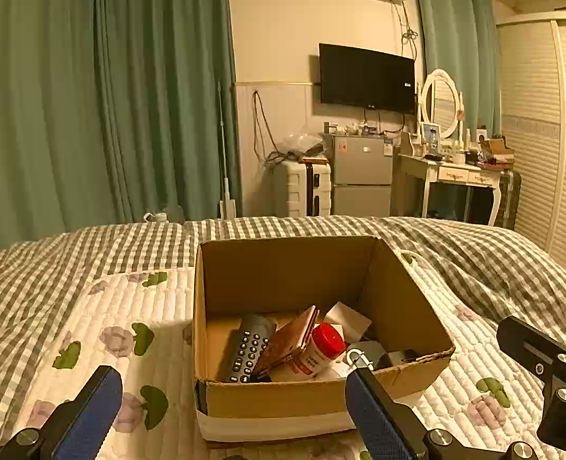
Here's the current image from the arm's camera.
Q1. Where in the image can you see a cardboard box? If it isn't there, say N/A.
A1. (x=297, y=397)

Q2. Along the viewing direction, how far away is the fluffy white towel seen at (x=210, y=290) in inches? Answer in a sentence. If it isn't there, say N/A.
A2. N/A

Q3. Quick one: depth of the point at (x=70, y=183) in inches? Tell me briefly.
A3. Somewhere near 57.2 inches.

